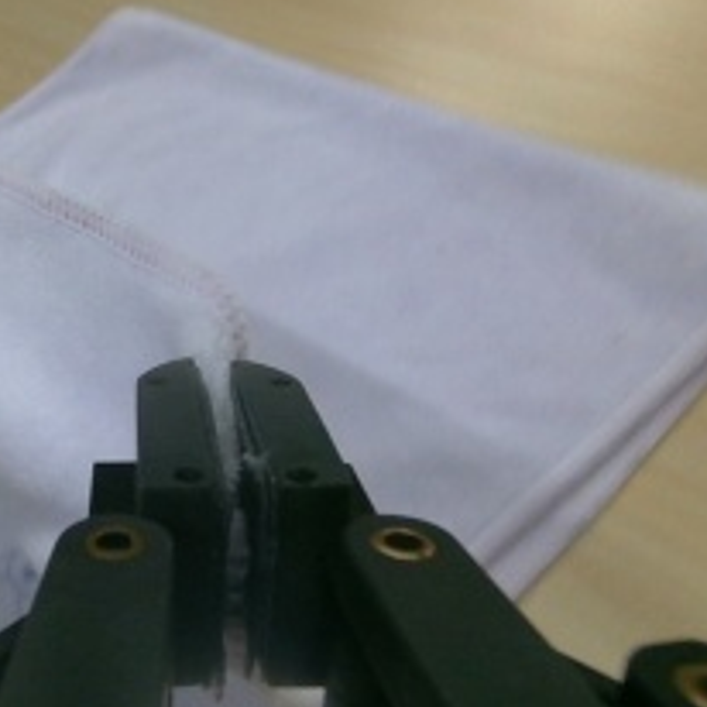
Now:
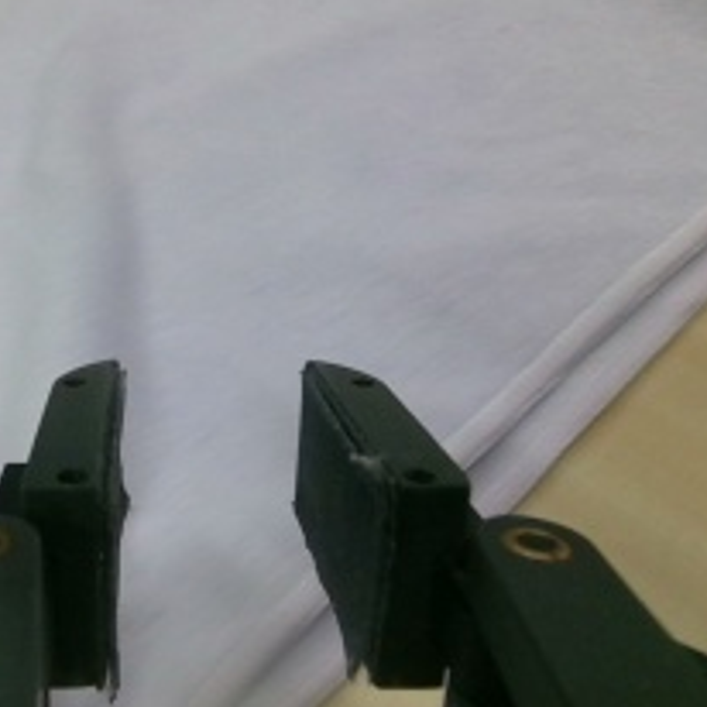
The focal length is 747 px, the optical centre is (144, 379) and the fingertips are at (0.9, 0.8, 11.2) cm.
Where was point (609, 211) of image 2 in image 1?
[514, 433]
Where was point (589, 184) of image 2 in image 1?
[500, 406]
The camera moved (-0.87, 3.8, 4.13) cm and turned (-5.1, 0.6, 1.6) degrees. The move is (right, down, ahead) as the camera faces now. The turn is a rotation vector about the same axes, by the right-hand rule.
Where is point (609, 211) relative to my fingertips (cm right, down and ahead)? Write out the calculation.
Same point in image 1: (514, 433)
Lens distortion: small
Corrected for the turn = (514, 433) rotated by (5.1, -0.6, -1.6) degrees = (504, 356)
Parallax in y = 356 - 211 = 145 px
Pixels from centre = 356 - 379 = -23 px
Depth = (focal length * move down - pixels from centre * move ahead) / parallax = (747 * 3.8 - (-23) * 4.13) / 145 = (2838.6 - (-94.99)) / 145 = 2933.59 / 145 = 20.2 cm
Right of the camera: about 12.7 cm
Down from the camera: about -4.6 cm
Offset = (right, down, depth) - fingertips = (12.7, -4.6, 20.2) - (0.9, 0.8, 11.2) = (11.8, -5.4, 9.0) cm
Is that point where the fingertips would close? no
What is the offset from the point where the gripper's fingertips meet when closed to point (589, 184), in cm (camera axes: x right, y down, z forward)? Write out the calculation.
Same point in image 1: (500, 406)
Lens distortion: small
Corrected for the turn = (500, 406) rotated by (5.1, -0.6, -1.6) degrees = (491, 330)
Parallax in y = 330 - 184 = 146 px
Pixels from centre = 330 - 379 = -49 px
Depth = (focal length * move down - pixels from centre * move ahead) / parallax = (747 * 3.8 - (-49) * 4.13) / 146 = (2838.6 - (-202.37)) / 146 = 3040.97 / 146 = 20.8 cm
Right of the camera = (x - centre x) * depth / focal length = (589 - 144) * 20.8 / 747 = 12.4 cm
Down from the camera = (y - centre y) * depth / focal length = (184 - 379) * 20.8 / 747 = -5.4 cm
Offset = (right, down, depth) - fingertips = (12.4, -5.4, 20.8) - (0.9, 0.8, 11.2) = (11.5, -6.2, 9.6) cm
Is that point where the fingertips would close? no
